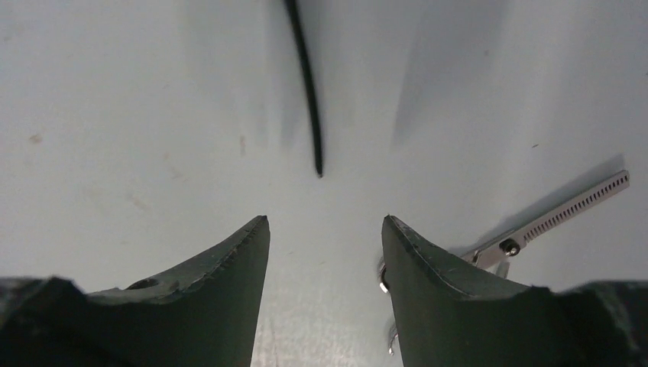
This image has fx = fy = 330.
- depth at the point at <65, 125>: 16.3 centimetres
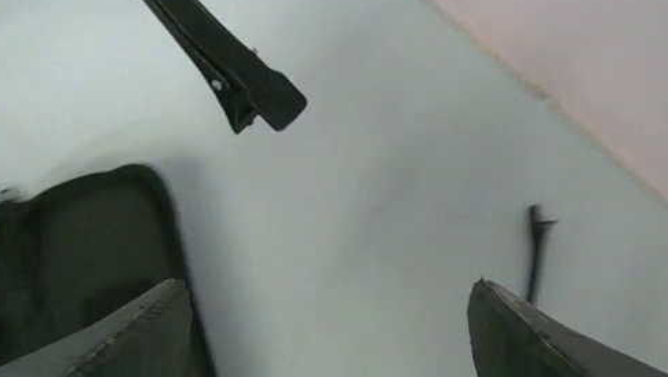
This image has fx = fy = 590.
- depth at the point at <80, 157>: 39.8 centimetres
